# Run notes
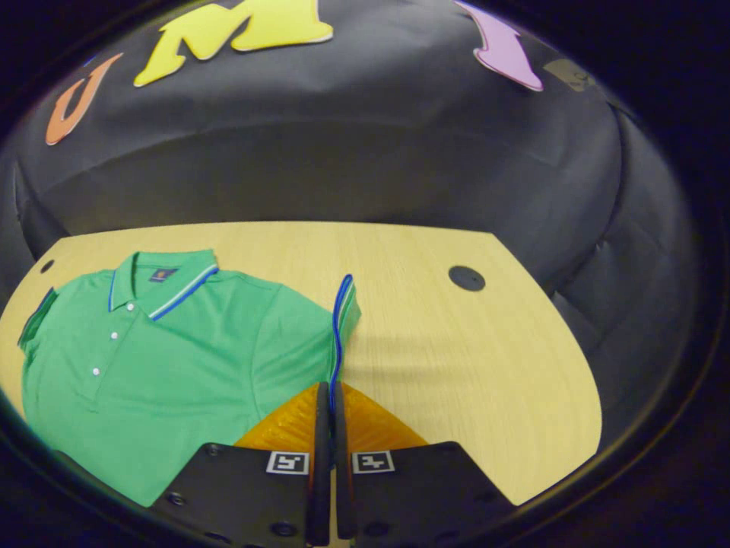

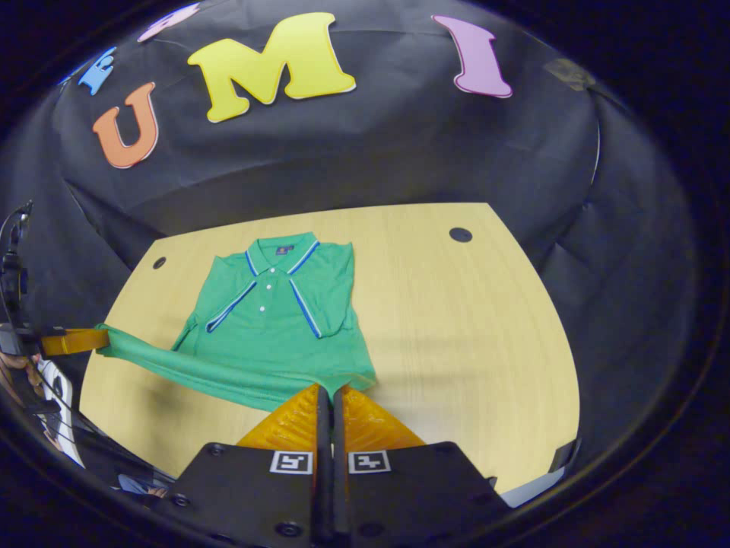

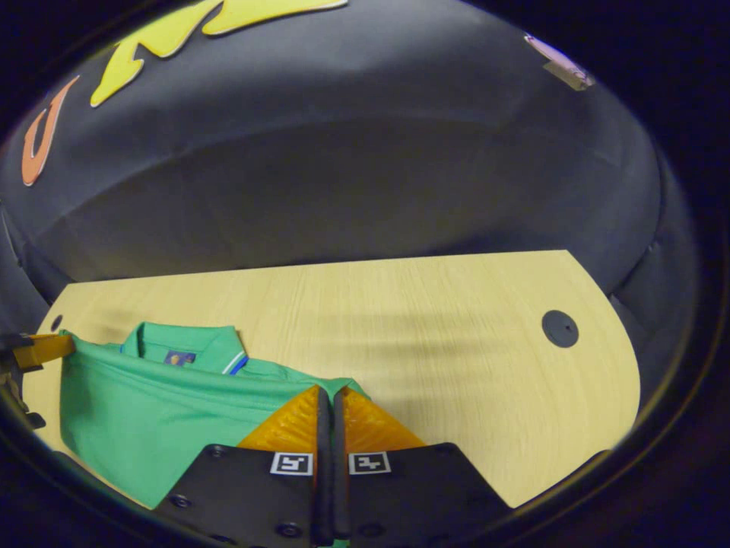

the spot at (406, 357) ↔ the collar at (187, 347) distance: 21.2 cm
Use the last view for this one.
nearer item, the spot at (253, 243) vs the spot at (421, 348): the spot at (421, 348)
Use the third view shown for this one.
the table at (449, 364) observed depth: 18.3 cm
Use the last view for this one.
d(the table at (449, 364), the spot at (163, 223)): 36.3 cm
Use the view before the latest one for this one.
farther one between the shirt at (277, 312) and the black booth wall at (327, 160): the black booth wall
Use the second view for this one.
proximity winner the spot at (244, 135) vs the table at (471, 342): the table at (471, 342)
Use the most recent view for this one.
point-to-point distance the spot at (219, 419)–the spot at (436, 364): 18.4 cm
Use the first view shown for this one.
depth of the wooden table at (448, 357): 20.2 cm
